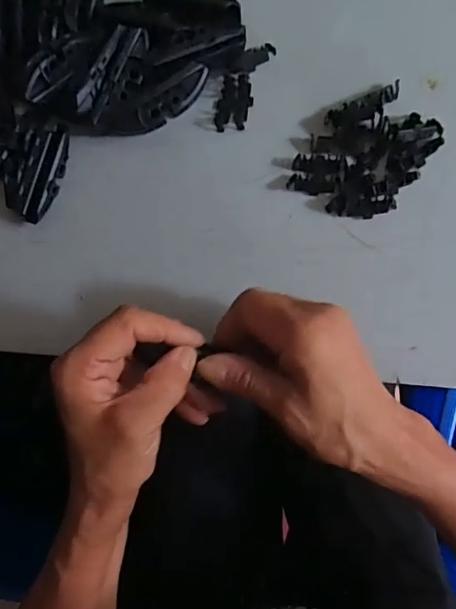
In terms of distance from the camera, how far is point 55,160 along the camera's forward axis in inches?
14.45

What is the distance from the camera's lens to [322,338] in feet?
0.79

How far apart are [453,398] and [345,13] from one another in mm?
385

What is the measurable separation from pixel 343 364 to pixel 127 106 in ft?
0.77

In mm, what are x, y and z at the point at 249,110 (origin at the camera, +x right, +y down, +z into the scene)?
(13, -128, 359)

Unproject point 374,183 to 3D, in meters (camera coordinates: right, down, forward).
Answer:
(0.094, -0.074, 0.337)

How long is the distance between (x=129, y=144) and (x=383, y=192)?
177 millimetres

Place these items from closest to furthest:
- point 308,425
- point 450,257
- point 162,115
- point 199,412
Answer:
1. point 308,425
2. point 199,412
3. point 450,257
4. point 162,115

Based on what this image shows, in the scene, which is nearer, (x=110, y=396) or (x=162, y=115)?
(x=110, y=396)

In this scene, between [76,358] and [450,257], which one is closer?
[76,358]

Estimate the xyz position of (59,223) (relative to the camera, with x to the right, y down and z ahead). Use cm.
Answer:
(-12.5, -5.6, 36.8)

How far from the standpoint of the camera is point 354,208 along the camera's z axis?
0.34m

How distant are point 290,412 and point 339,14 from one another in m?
0.28

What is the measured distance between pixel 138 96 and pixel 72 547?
295 millimetres

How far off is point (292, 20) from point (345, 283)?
18.2 centimetres

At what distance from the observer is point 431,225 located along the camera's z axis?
1.085ft

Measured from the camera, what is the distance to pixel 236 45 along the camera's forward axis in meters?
0.36

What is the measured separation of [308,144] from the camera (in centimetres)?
34.9

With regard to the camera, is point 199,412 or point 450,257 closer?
point 199,412

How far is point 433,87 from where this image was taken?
0.34 meters

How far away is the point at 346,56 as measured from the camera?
358mm

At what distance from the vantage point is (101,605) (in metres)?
0.30

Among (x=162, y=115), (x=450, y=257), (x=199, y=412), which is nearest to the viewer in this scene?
(x=199, y=412)
